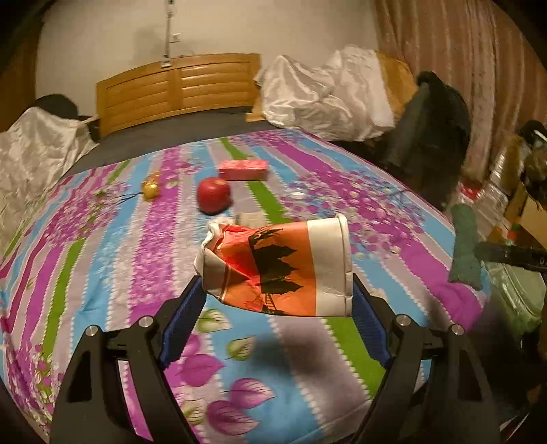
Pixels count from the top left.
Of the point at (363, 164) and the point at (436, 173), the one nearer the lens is the point at (363, 164).
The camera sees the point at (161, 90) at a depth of 1287 mm.
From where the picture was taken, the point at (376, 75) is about 1207 mm away.
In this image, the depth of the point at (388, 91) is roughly 1185 mm.
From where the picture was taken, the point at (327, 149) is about 760 mm away.
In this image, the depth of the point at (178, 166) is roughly 636 mm.
